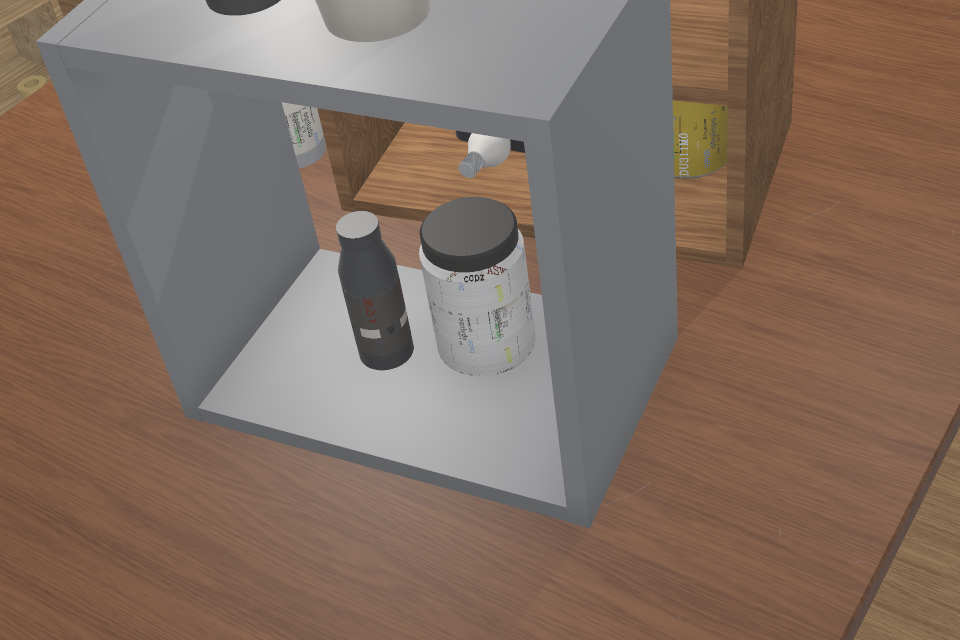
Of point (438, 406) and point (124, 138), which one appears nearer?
point (124, 138)

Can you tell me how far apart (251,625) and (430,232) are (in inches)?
11.38

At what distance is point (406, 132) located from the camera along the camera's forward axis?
1.219 metres

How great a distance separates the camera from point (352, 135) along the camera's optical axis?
1.133 meters

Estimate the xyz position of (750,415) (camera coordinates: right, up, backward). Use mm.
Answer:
(192, -68, -937)

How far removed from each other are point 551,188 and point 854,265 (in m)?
0.434

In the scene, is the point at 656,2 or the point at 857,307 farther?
the point at 857,307

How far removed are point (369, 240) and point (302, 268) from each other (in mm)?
184

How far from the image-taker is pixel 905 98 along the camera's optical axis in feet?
3.899

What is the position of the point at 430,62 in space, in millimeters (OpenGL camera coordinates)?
(-27, 139, -712)

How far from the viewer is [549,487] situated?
89.2 cm

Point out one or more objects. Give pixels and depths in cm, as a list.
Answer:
- jar (477, 286): 90.7 cm

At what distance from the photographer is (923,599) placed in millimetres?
1642

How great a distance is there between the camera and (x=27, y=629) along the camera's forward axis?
34.50 inches

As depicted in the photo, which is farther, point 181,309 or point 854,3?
point 854,3

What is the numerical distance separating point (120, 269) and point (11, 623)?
359mm

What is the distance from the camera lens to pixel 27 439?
1006mm

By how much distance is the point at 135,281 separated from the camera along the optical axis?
2.974ft
